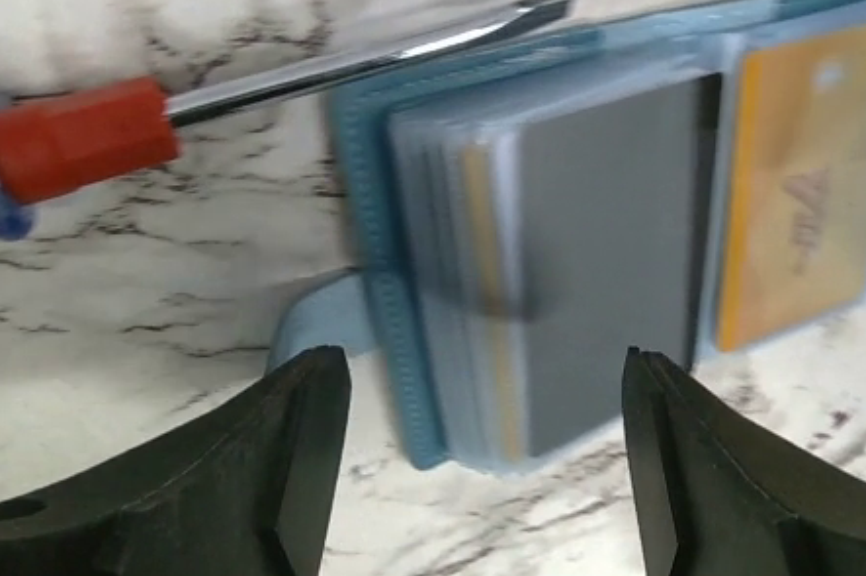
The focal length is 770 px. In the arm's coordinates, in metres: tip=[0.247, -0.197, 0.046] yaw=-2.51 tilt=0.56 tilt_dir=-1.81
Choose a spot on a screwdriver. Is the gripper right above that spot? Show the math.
Screwdriver: pixel (83, 135)
Spot straight below the gripper: (454, 328)
Error right in the image ≈ -0.057 m
Error up in the image ≈ 0.052 m
Image right, in the arm's axes = (cos(yaw), sin(yaw)) = (cos(-2.51), sin(-2.51)) = (-0.807, -0.590)
Image up, in the arm's axes = (-sin(yaw), cos(yaw)) = (0.590, -0.807)
Move = error right · image right + error up · image up = -0.057 · (-0.807, -0.590) + 0.052 · (0.590, -0.807) = (0.077, -0.008) m
New position = tip + move = (0.247, -0.197) + (0.077, -0.008) = (0.324, -0.205) m
Length of the move = √(0.077² + (-0.008)²) = 0.077 m
Lined up (within 0.02 m)? 0.077 ≥ 0.02, so no
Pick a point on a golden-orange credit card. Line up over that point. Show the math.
Golden-orange credit card: pixel (816, 184)
Spot straight below the gripper: (454, 328)
Error right in the image ≈ 0.101 m
Error up in the image ≈ 0.013 m
Image right, in the arm's axes = (cos(yaw), sin(yaw)) = (cos(-2.51), sin(-2.51)) = (-0.807, -0.590)
Image up, in the arm's axes = (-sin(yaw), cos(yaw)) = (0.590, -0.807)
Move = error right · image right + error up · image up = 0.101 · (-0.807, -0.590) + 0.013 · (0.590, -0.807) = (-0.074, -0.070) m
New position = tip + move = (0.247, -0.197) + (-0.074, -0.070) = (0.173, -0.267) m
Length of the move = √((-0.074)² + (-0.070)²) = 0.102 m
Lined up already (within 0.02 m)? 0.102 ≥ 0.02, so no
